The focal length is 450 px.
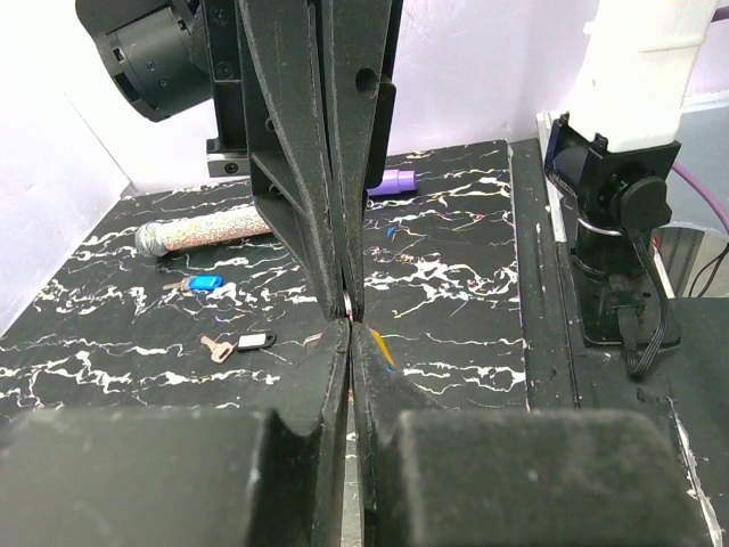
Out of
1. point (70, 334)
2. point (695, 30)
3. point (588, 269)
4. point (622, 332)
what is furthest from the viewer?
point (70, 334)

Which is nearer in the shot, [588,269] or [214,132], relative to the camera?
[588,269]

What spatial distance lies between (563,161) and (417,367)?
0.701 feet

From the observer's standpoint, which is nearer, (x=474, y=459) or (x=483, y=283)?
(x=474, y=459)

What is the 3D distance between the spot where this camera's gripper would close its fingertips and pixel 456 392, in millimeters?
258

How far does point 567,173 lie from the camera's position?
35.3 centimetres

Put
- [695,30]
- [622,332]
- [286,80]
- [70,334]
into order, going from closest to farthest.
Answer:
[286,80] → [695,30] → [622,332] → [70,334]

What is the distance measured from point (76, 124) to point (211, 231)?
390 mm

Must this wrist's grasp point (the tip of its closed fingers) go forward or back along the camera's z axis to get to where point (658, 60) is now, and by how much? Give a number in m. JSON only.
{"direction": "forward", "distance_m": 0.127}

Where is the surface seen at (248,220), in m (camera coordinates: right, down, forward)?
(-0.145, -0.077, 0.604)

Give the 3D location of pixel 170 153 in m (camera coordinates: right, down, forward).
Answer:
(-0.336, -0.224, 0.803)

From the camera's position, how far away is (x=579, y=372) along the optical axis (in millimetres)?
367

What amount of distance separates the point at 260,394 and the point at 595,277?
40.5 centimetres

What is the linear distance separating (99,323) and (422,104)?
1.755ft

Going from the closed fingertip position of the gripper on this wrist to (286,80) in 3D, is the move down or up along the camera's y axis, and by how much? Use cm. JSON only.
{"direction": "up", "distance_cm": 8.1}

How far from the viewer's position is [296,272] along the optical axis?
1.793 feet

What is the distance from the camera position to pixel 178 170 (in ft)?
2.718

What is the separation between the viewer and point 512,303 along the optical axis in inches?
16.76

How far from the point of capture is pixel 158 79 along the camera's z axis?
8.89 inches

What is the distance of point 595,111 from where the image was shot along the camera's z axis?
31.3 centimetres

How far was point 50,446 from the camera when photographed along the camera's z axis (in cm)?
3.2

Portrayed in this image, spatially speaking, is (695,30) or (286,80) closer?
(286,80)

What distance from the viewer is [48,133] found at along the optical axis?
72.5 cm

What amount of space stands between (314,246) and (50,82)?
825mm

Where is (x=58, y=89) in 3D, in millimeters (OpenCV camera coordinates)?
(-503, -317, 744)

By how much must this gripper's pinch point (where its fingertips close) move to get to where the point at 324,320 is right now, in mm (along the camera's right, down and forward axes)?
(-33, 29, 330)

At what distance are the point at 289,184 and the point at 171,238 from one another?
1.686 feet
